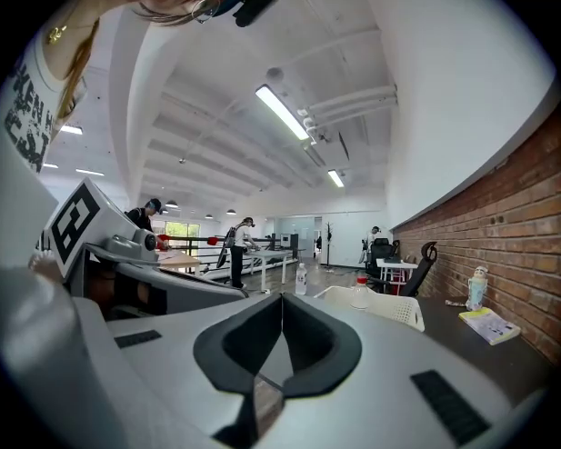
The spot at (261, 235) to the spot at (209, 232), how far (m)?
The distance is about 2.396 meters.
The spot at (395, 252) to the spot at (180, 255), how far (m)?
The distance is about 4.567 meters.
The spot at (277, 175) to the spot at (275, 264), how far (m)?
The distance is about 3.552 meters.
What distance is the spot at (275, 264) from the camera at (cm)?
499.2 centimeters.
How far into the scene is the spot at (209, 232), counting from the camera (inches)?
Maybe 229.5 inches.
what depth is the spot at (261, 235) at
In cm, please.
Its depth is about 585.9 centimeters.
